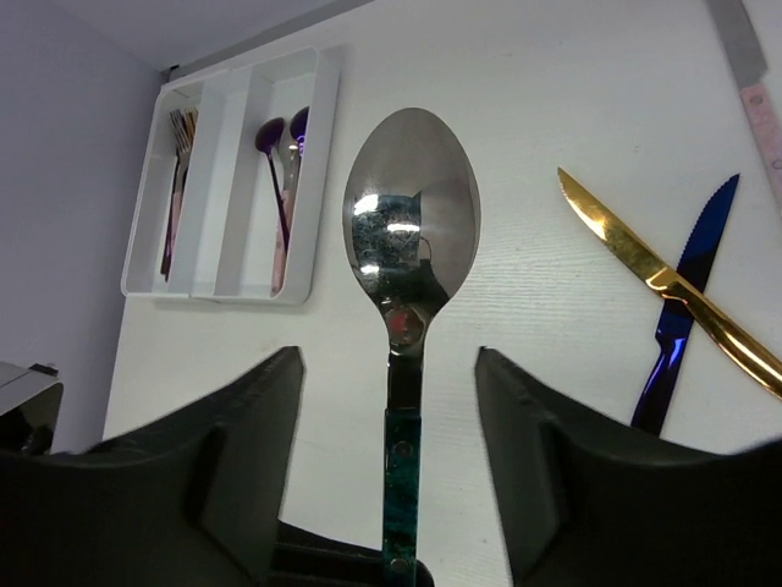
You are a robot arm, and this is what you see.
> Which way must you shift to be aligned with the gold knife: left or right?
right
> Suppose you drive the end effector forward by 0.1 m. Would you still come up short of the gold knife? Return a boolean.
false
> Estimate the distance between the fingertips and the teal handle. In meters, please.
around 0.020 m
